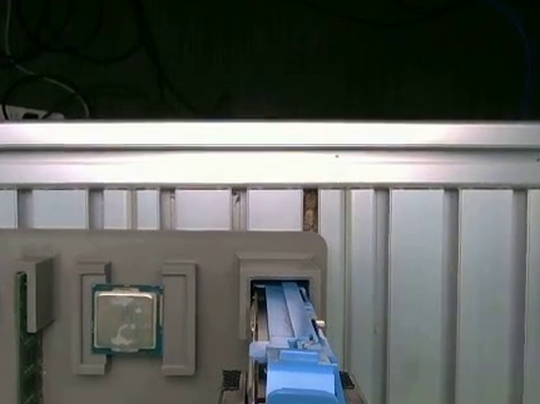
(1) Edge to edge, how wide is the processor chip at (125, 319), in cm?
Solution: That'd be about 3.6 centimetres.
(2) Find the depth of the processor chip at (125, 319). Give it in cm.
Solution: It's about 25.7 centimetres away.
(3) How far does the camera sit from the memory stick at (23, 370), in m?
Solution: That's 0.250 metres.
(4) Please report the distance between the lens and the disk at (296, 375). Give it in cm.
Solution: Depth: 12.4 centimetres.
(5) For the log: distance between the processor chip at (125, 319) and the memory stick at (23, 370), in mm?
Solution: They're about 57 millimetres apart.
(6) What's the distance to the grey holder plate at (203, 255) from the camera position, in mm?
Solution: 268 millimetres, roughly.
